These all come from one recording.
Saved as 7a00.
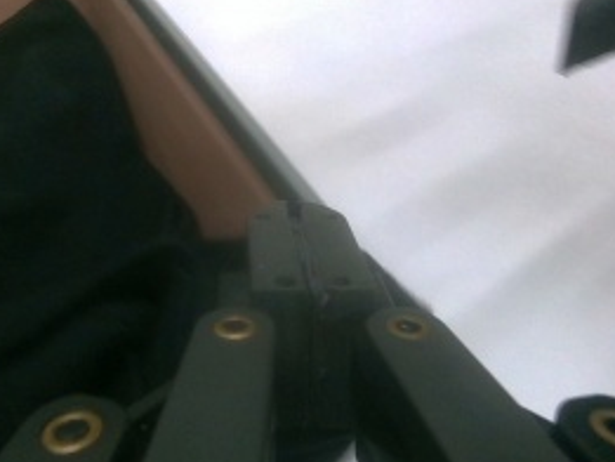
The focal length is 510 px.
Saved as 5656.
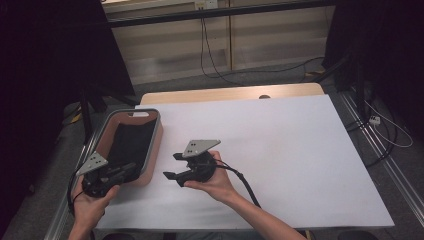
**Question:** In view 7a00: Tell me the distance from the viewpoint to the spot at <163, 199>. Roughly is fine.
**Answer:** I'd estimate 22 centimeters.

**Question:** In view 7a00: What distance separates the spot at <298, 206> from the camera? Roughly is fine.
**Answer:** 12 centimeters from the camera.

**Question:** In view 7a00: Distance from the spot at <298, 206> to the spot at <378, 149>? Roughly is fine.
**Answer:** Roughly 18 centimeters.

